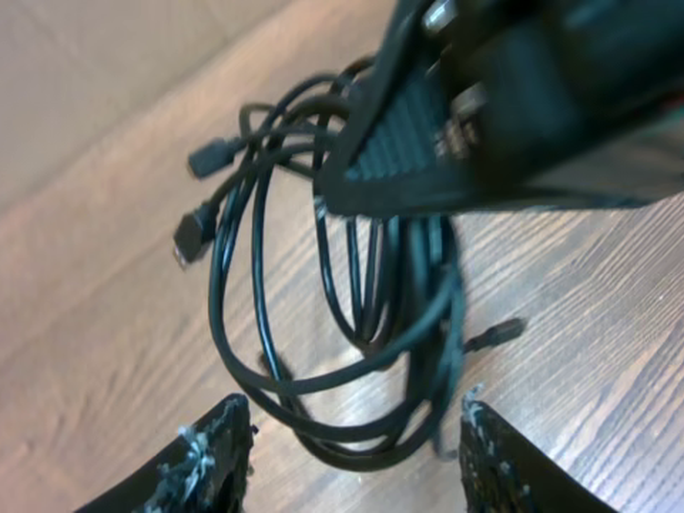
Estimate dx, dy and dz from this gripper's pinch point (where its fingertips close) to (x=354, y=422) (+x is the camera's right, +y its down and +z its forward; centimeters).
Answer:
(0.7, 10.5, 29.1)

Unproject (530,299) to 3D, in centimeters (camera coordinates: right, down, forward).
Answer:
(16.3, 3.8, 39.2)

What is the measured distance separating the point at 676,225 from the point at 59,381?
58.5cm

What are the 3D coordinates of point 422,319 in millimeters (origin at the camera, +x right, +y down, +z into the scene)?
(21, 17, 121)

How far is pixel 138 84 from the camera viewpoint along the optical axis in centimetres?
53.3

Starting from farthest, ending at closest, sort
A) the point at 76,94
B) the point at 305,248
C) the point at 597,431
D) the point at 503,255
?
the point at 76,94
the point at 305,248
the point at 503,255
the point at 597,431

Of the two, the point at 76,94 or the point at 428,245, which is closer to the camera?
the point at 428,245

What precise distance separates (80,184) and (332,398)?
37.5 centimetres

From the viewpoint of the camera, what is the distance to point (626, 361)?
0.361 metres

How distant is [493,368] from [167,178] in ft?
1.262

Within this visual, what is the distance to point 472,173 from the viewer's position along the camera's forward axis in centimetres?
9.0

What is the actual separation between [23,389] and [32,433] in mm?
45

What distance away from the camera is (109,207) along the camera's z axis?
51.3 cm

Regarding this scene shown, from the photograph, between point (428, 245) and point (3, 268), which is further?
point (3, 268)

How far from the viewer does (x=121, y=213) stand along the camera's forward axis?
506 millimetres

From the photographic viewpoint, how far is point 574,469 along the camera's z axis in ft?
1.126

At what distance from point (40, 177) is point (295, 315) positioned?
0.354 metres

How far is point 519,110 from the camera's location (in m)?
0.059

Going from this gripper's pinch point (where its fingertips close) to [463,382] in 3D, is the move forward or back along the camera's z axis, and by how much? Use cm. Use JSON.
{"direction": "forward", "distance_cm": 28.5}

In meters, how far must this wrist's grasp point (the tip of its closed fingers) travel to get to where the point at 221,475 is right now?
0.029

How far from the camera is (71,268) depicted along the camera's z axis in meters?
0.494

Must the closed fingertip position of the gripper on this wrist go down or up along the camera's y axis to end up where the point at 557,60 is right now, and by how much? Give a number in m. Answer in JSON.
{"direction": "up", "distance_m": 0.057}

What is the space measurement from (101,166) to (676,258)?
0.587 meters

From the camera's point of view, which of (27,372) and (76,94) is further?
(76,94)

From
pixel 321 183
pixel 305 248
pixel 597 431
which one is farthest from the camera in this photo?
pixel 305 248

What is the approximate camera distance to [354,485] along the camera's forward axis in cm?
37.0

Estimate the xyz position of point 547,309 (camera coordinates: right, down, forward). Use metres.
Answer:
(0.176, 0.046, 0.387)
